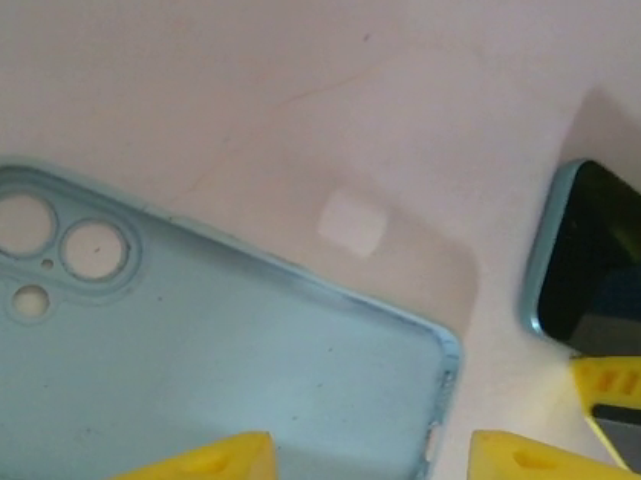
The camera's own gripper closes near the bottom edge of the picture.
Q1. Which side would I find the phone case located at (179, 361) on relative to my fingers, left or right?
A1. left

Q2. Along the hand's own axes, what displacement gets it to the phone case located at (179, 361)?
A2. left 2.0 inches, down 1.1 inches, forward 2.4 inches

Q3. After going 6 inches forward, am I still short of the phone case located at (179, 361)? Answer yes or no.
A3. no

